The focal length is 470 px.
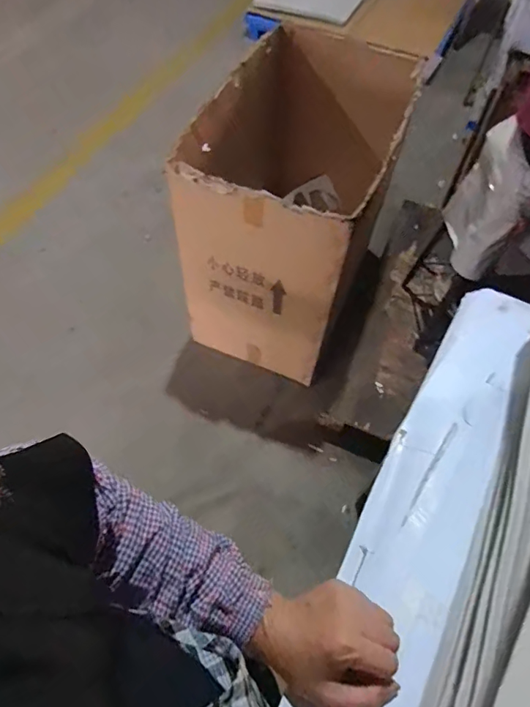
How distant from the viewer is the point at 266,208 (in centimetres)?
108.5

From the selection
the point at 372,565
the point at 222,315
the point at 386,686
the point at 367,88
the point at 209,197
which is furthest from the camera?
the point at 367,88

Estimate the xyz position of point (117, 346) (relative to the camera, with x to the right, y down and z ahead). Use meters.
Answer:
(-0.548, -0.026, 1.733)

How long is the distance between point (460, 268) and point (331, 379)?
55.2 centimetres

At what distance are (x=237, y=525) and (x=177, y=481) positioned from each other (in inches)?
10.13

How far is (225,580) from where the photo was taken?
41.7 cm

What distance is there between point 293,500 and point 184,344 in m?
0.661

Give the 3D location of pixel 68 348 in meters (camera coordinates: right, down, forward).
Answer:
(-0.743, -0.021, 1.765)

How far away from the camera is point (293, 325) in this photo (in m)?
1.447

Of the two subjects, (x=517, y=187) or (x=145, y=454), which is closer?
(x=517, y=187)

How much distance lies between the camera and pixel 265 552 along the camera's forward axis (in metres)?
1.518

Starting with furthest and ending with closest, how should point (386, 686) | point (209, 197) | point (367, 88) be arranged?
point (367, 88), point (209, 197), point (386, 686)

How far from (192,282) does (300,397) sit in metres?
0.543

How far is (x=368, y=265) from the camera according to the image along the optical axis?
219.4 cm

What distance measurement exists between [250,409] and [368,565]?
1.183 m

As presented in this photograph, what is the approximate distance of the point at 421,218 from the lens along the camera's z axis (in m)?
1.966

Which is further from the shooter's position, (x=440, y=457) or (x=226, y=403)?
(x=226, y=403)

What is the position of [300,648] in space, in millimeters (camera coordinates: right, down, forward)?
(30, 247, 391)

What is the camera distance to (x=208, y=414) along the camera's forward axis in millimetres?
1666

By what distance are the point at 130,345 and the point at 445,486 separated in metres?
1.423

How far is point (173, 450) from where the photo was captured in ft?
5.431

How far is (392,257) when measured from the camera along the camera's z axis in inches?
79.00

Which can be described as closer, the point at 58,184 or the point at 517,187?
the point at 517,187
